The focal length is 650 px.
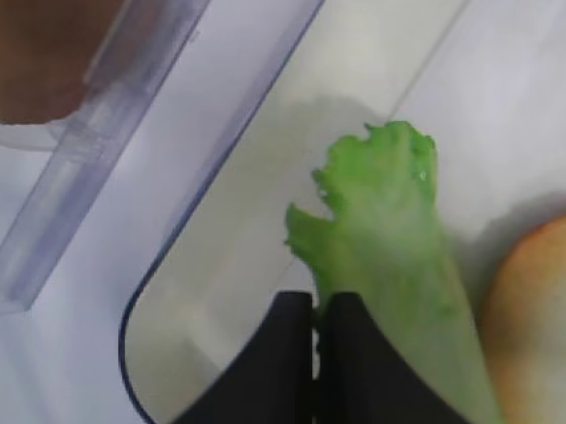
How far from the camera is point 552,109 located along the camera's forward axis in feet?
0.586

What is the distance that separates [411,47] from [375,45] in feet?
0.037

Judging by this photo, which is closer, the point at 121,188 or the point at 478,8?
the point at 478,8

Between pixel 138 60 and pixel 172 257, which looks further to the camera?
pixel 138 60

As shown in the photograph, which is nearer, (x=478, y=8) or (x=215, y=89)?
(x=478, y=8)

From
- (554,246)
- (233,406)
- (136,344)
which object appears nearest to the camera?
(233,406)

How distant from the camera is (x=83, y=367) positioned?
266mm

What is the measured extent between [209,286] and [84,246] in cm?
6.4

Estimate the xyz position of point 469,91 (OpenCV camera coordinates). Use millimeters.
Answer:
(55, -36, 189)

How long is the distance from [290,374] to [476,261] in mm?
116

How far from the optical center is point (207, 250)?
221mm

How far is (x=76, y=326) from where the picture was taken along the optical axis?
268 millimetres

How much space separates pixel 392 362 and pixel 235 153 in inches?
4.81

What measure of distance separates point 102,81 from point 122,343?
0.090 metres

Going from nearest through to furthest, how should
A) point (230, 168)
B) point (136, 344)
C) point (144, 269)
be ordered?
point (230, 168) → point (136, 344) → point (144, 269)

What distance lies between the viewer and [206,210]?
21.0 cm

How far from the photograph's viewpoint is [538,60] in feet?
0.590

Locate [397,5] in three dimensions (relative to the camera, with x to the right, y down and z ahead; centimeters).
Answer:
(3.5, -6.3, 19.6)

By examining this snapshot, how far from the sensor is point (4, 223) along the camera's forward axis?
11.18 inches

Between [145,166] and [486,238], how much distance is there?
131mm

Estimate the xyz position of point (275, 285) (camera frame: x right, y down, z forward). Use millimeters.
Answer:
(-2, 25, 223)

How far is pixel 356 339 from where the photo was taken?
97 millimetres

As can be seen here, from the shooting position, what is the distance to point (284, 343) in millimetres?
96
